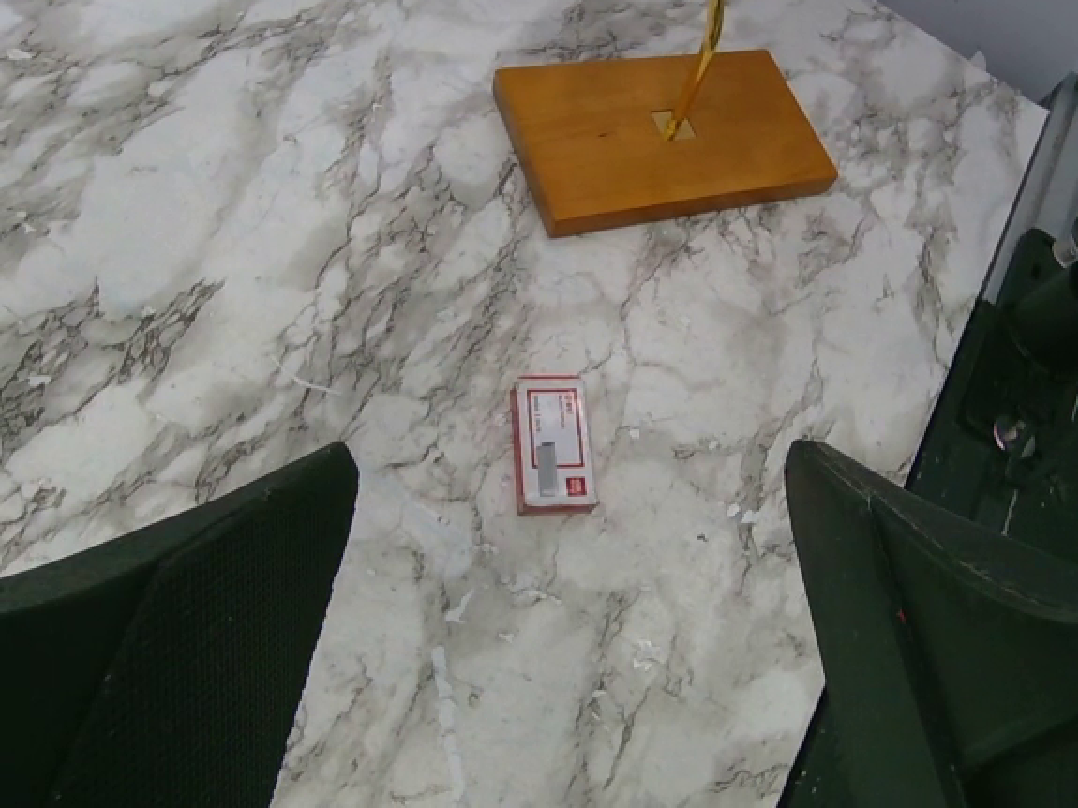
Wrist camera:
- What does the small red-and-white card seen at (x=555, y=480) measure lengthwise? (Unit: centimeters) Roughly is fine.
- 7 centimeters
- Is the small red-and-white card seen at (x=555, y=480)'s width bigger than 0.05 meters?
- no
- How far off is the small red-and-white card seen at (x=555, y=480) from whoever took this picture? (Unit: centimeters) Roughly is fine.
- 37 centimeters
